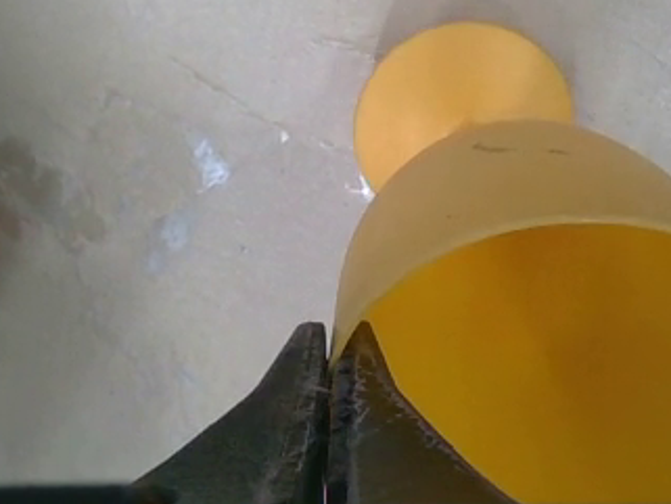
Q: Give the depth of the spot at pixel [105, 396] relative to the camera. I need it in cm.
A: ~40.0 centimeters.
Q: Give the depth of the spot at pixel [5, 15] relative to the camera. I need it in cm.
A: ~32.1 centimeters.
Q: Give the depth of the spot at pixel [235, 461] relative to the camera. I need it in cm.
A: ~8.7 centimeters.
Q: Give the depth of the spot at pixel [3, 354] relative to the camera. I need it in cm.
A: ~39.6 centimeters.
